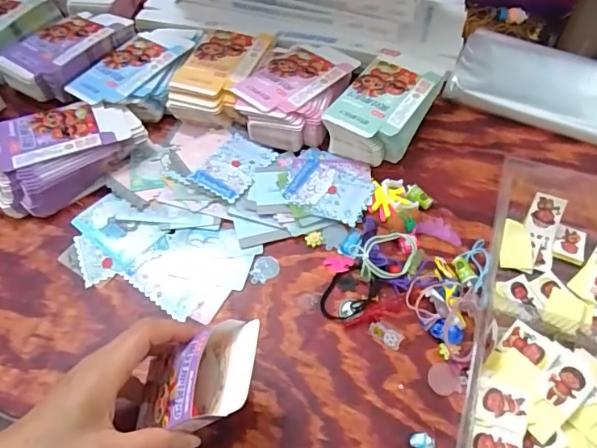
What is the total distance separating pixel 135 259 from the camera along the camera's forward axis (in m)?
0.491

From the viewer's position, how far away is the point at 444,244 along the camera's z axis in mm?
492

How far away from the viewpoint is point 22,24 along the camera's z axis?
63.5 cm

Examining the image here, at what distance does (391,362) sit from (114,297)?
0.267 m

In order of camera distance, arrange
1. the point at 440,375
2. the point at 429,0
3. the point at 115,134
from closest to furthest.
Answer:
the point at 440,375, the point at 115,134, the point at 429,0

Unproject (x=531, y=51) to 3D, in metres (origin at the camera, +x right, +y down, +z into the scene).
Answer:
(0.322, -0.239, 0.623)

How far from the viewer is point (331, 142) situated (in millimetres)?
550

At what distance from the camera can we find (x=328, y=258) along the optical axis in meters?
0.483

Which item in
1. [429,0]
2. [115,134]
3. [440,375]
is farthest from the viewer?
[429,0]

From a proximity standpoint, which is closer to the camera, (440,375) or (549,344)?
(549,344)

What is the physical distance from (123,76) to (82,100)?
2.18 inches

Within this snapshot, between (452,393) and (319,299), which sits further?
(319,299)

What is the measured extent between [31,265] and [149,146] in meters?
0.173

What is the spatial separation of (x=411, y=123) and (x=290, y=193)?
6.12 inches

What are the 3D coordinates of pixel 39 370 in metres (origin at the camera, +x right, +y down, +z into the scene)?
(-0.221, 0.124, 0.439)

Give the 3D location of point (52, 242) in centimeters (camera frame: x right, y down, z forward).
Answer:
(-24.9, 1.7, 50.7)

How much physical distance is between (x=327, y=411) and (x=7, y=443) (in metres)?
0.224

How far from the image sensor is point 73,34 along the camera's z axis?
24.15 inches

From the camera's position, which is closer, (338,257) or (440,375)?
(440,375)

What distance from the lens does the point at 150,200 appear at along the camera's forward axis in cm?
52.6

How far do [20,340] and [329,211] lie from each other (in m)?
0.308

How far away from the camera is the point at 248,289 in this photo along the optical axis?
1.549 ft

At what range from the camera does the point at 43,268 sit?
19.36 inches
